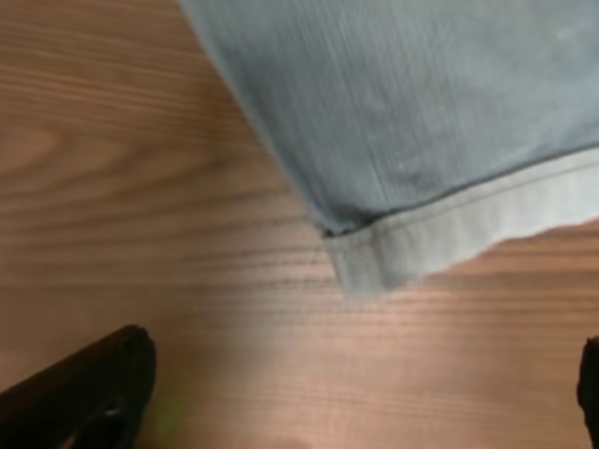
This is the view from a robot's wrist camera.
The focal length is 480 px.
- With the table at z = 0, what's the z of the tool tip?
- 109 millimetres
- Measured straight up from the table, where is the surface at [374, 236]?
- 0 millimetres
